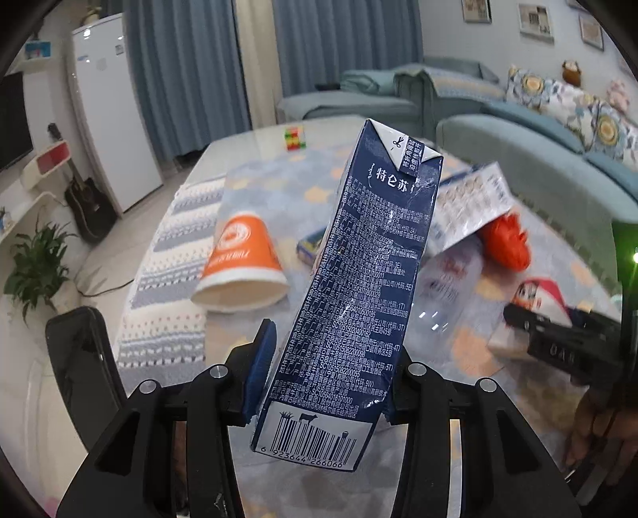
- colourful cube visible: Yes
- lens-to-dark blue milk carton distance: 8 centimeters
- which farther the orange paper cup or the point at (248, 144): The point at (248, 144)
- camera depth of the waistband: Not in frame
